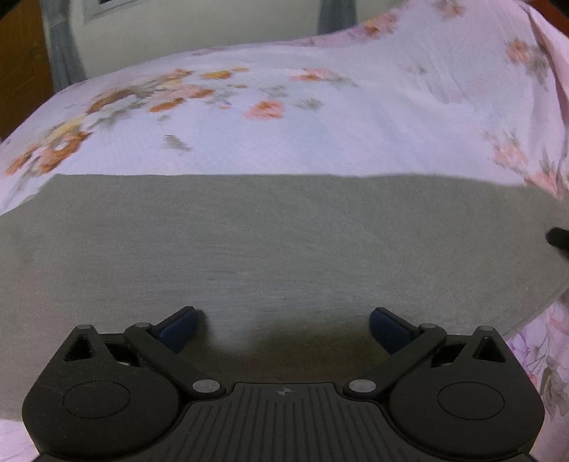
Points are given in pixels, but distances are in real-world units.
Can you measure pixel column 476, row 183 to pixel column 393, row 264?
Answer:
about 0.186 m
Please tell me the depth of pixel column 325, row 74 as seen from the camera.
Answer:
about 0.448 m
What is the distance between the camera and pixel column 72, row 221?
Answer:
about 0.187 m
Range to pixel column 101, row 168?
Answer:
about 0.259 m
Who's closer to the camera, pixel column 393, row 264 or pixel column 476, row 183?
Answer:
pixel column 393, row 264
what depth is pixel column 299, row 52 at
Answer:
about 0.628 m
